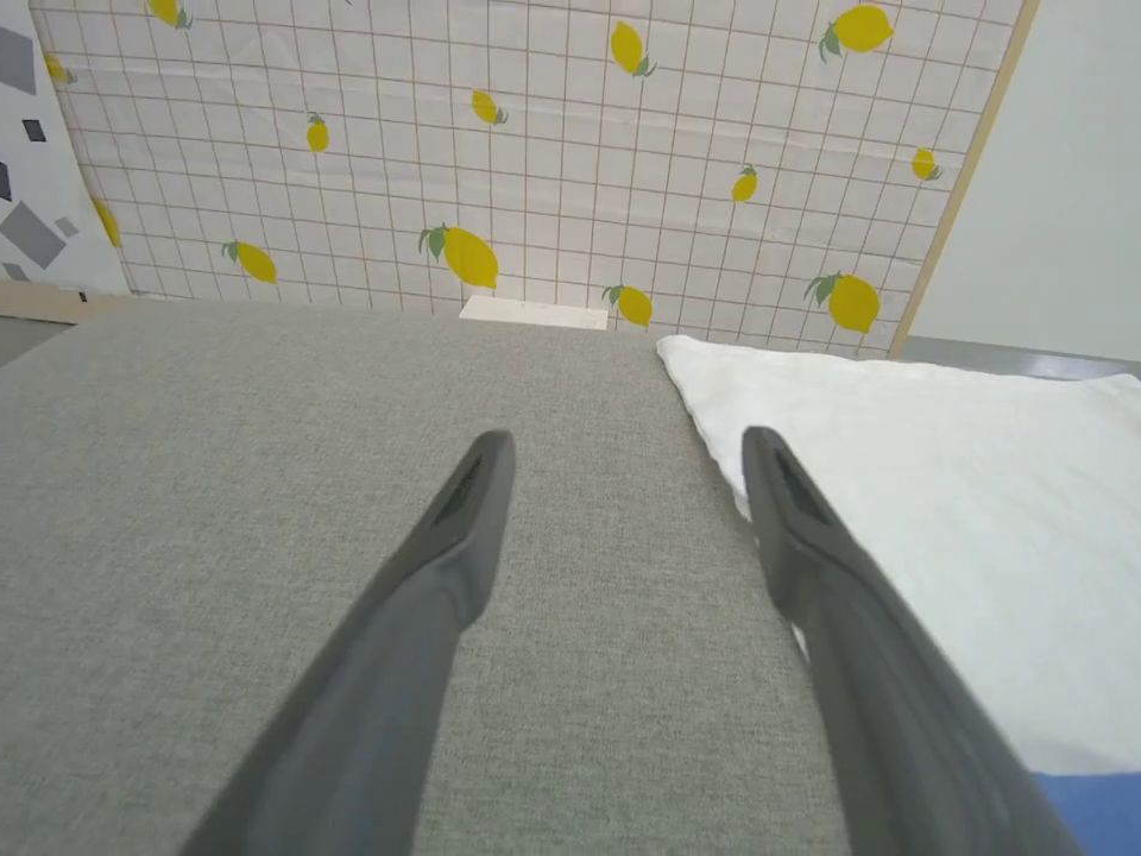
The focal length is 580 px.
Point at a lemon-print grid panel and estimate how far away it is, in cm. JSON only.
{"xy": [563, 144], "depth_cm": 79.0}
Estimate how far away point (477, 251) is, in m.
0.884
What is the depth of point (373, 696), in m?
0.063
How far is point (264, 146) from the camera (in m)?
0.811
